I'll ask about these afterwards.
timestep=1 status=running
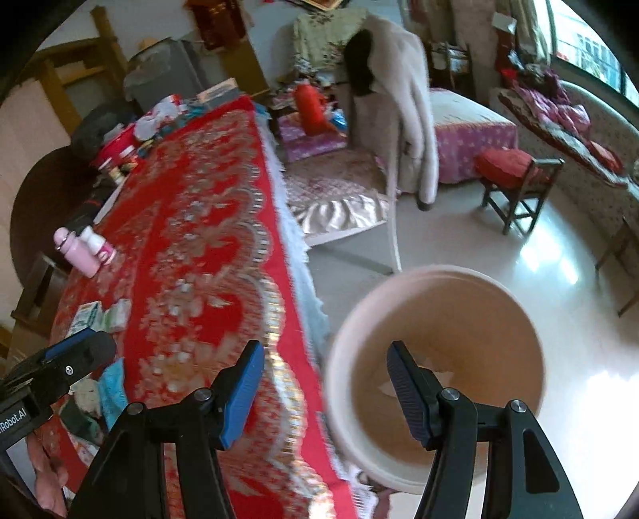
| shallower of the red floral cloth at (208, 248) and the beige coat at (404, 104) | The red floral cloth |
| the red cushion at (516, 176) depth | 79.7 cm |
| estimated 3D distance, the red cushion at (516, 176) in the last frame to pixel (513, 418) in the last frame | 124.2 cm |
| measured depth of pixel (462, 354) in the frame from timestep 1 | 38.0 cm |
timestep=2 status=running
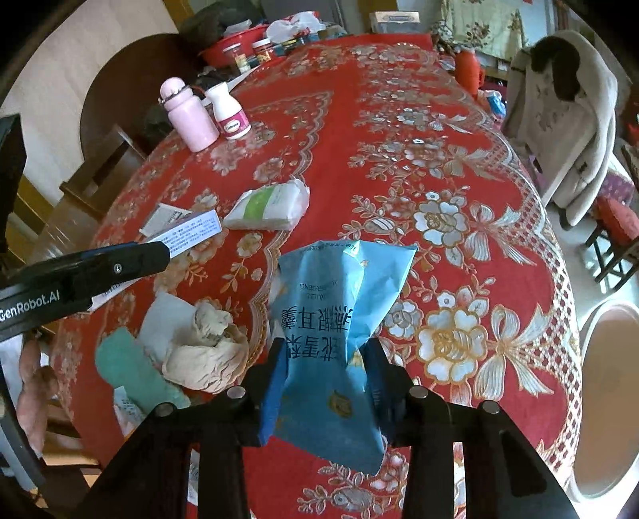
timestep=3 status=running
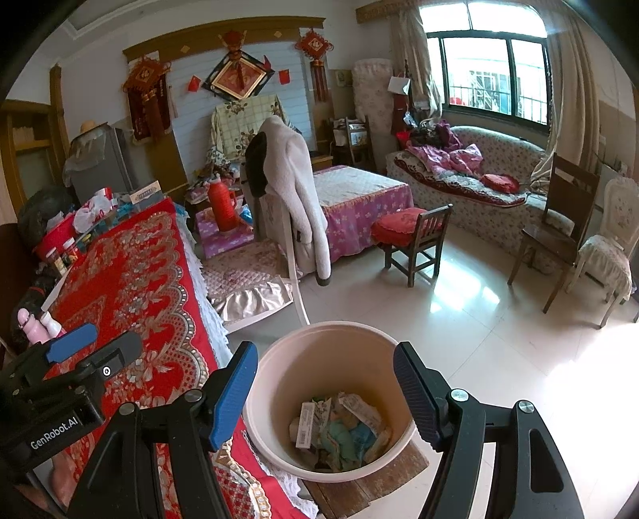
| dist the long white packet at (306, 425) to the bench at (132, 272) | 65.2 cm |
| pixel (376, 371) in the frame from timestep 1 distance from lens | 43.0 cm |
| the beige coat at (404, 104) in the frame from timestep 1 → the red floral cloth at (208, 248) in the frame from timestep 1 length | 51.0 cm |
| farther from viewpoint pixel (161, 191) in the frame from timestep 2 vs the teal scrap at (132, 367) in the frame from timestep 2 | Pixel (161, 191) in the frame from timestep 2 |
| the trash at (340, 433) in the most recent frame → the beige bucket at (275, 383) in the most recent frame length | 16.4 cm |
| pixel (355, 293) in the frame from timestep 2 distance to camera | 10.7 cm |
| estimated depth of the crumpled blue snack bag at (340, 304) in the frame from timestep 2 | 10.5 cm |
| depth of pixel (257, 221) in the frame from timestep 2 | 21.7 cm |
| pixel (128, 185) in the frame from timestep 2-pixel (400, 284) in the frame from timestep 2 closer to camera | Pixel (400, 284) in the frame from timestep 2 |
